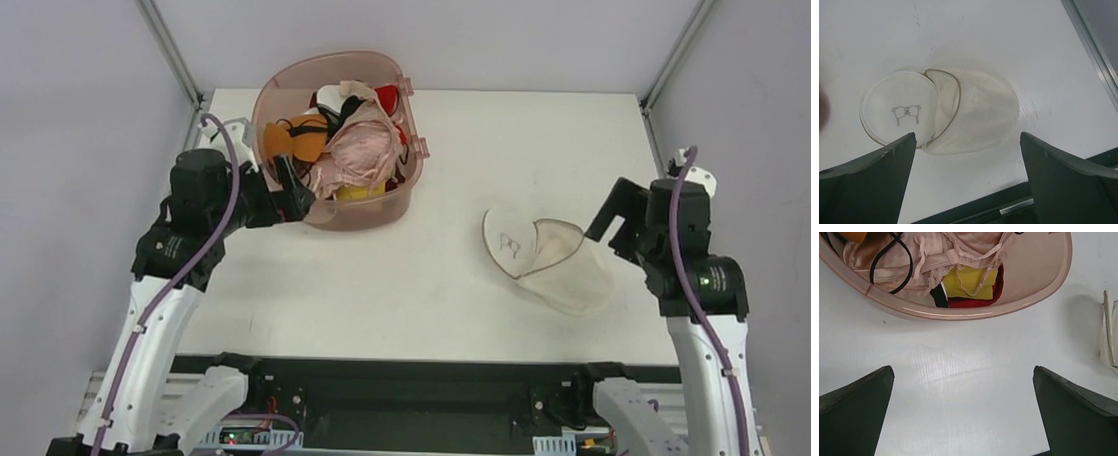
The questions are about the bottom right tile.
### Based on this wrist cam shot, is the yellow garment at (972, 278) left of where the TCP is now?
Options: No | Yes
No

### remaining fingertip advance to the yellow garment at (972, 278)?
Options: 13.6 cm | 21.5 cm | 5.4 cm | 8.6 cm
21.5 cm

